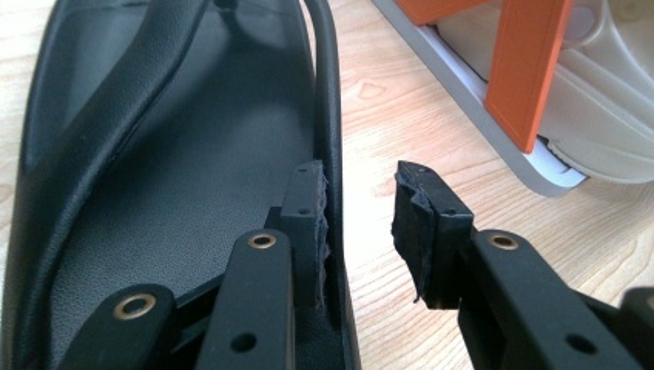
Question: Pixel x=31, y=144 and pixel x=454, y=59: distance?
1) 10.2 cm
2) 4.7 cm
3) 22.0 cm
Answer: 3) 22.0 cm

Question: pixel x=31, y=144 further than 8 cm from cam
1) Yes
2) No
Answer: 1) Yes

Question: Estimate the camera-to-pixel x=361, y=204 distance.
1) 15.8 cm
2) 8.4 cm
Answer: 1) 15.8 cm

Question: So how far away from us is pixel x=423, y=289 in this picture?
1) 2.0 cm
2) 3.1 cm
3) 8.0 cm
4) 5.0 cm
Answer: 3) 8.0 cm

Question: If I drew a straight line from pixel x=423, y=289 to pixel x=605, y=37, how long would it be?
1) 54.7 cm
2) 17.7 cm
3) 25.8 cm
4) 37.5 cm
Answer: 2) 17.7 cm

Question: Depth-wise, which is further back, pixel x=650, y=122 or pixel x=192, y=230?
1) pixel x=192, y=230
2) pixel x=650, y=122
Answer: 2) pixel x=650, y=122

